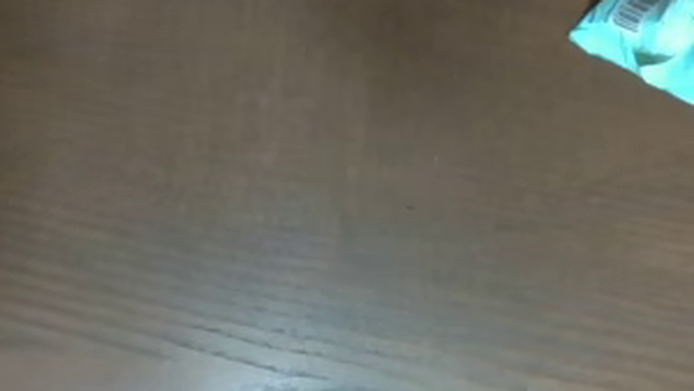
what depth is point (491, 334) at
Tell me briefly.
Point (491, 334) lies at roughly 32.9 cm from the camera.
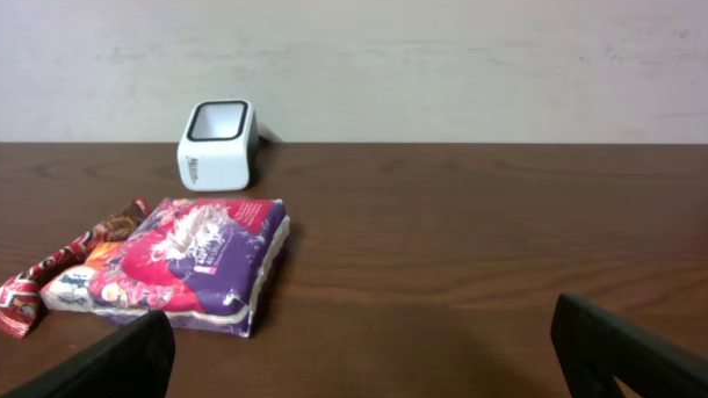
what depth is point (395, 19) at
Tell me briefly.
Point (395, 19) lies at roughly 51.7 cm from the camera.
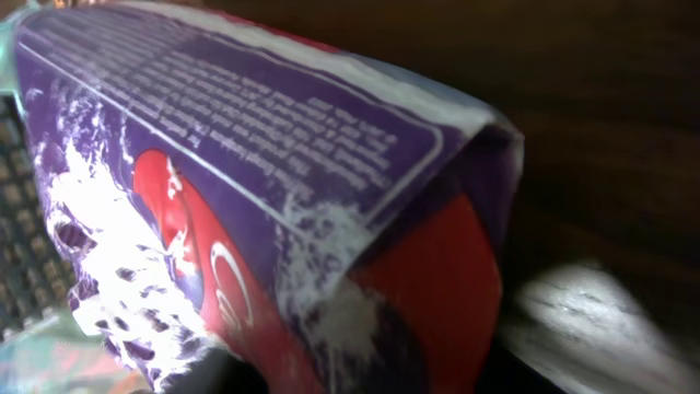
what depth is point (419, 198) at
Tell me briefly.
Point (419, 198) lies at roughly 4.9 cm from the camera.
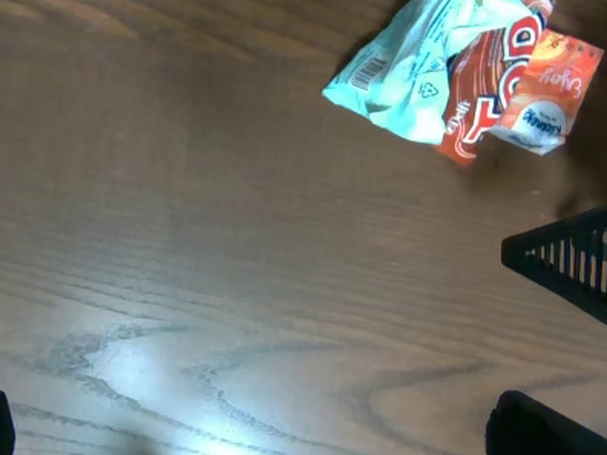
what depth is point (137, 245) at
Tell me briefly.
Point (137, 245) lies at roughly 31.7 cm from the camera.
